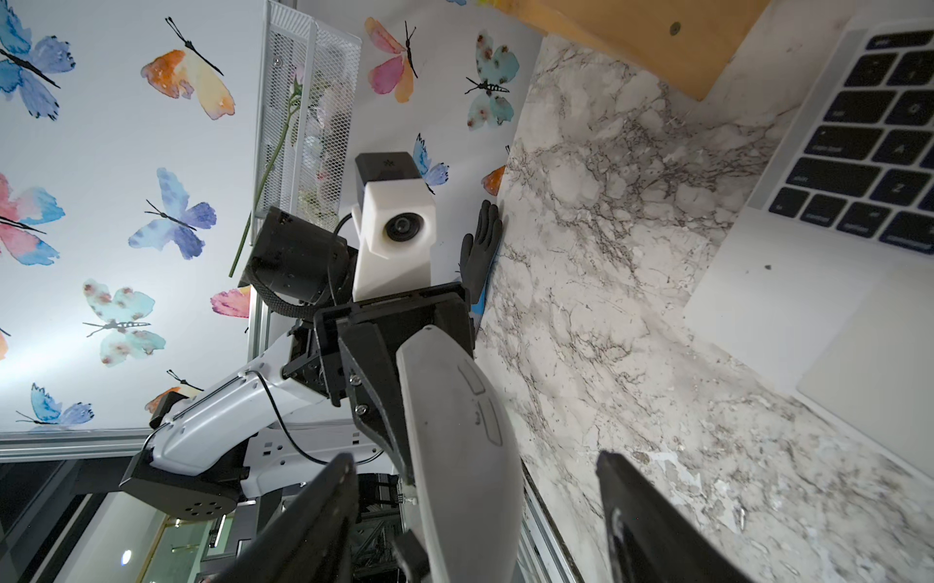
By how much, and which way, is the laptop at (812,298) off to the side of the gripper (cm)? A rough figure will do. Reply in plain English.

For the laptop at (812,298): 21 cm right.

What's the forward offset of the laptop at (812,298) from the fingertips along the tool axis (cm)? A rough figure will do. Reply in plain English.

Approx. 12 cm.

